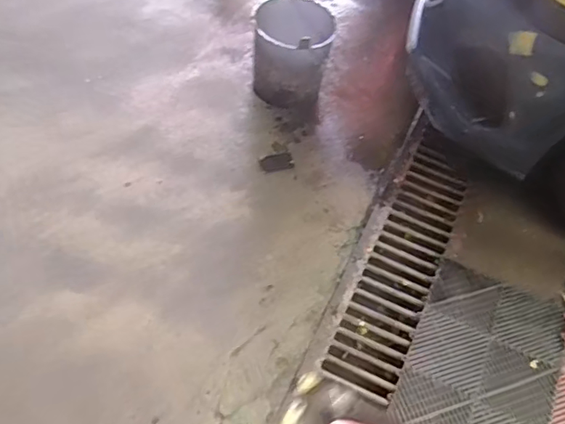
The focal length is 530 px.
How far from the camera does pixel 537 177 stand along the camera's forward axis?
64.52 inches

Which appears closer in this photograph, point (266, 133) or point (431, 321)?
point (431, 321)

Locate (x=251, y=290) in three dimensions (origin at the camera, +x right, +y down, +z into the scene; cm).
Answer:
(-9.0, 22.8, 155.4)

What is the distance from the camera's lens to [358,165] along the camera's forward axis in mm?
1923

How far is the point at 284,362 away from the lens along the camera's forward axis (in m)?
1.454

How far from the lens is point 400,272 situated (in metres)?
1.673

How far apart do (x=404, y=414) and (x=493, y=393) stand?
0.259 metres

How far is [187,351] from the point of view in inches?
56.05

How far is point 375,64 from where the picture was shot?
2375mm

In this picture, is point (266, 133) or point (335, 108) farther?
point (335, 108)

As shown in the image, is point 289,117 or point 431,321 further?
point 289,117

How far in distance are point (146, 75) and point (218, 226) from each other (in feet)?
2.639

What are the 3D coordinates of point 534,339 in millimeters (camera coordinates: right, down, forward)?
(727, 367, 1529)

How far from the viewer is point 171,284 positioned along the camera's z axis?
1.512 metres

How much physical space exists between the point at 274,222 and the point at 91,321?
2.022 feet

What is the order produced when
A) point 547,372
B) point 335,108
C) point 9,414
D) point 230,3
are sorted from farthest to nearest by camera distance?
point 230,3 > point 335,108 > point 547,372 > point 9,414

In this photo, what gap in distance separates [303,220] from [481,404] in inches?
28.94

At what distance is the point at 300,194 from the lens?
1.761 metres

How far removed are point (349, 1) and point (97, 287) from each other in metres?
1.868

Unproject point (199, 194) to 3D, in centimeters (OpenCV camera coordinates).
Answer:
(-27.3, -5.8, 174.2)

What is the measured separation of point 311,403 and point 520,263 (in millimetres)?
1609

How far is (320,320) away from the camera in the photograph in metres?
1.534

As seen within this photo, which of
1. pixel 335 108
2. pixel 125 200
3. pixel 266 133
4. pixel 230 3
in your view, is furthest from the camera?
pixel 230 3
